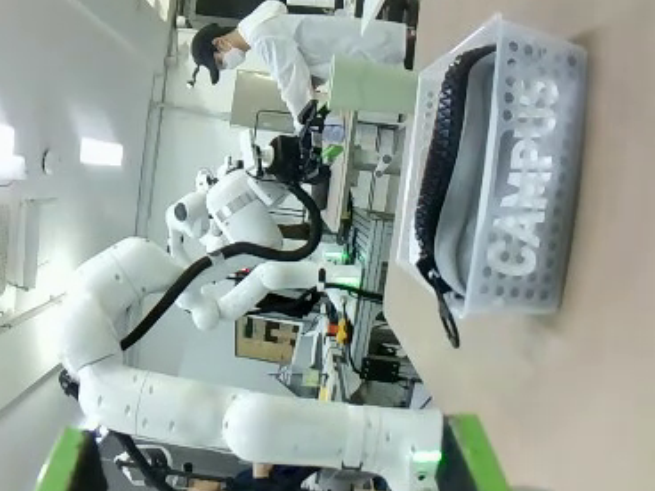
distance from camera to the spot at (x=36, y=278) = 3.64m
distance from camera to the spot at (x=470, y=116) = 0.46m
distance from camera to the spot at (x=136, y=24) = 5.01m
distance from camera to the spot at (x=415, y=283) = 0.96m
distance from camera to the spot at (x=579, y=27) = 0.45m
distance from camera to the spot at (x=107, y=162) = 4.79m
